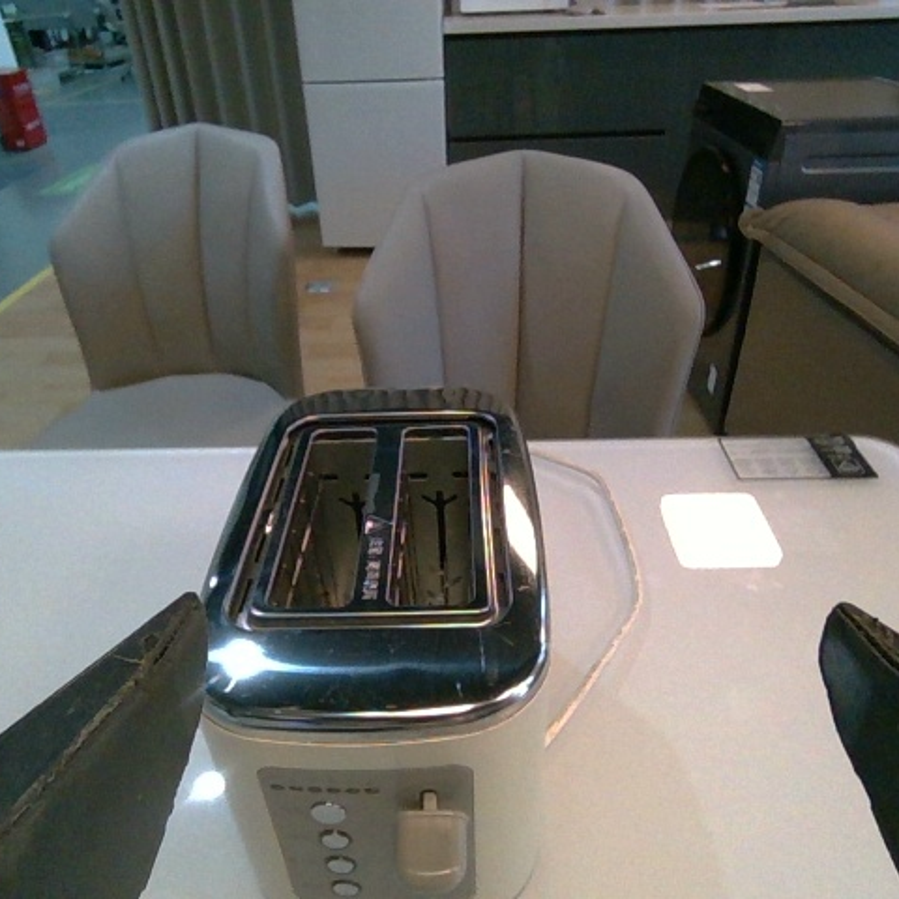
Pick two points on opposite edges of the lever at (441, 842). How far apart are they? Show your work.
Physical size: about 2.8 cm
Edges: (396, 842), (467, 842)
Size in pixels = 467 - 396 = 71 px
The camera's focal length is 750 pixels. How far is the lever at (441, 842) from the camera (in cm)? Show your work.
Depth = focal length * physical size / size in pixels = 750 * 2.8 / 71 = 29.6 cm
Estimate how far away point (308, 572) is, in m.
0.376
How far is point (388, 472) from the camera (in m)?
0.395
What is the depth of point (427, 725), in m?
0.272
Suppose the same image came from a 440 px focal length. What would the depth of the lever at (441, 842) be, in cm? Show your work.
Depth = focal length * physical size / size in pixels = 440 * 2.8 / 71 = 17.4 cm
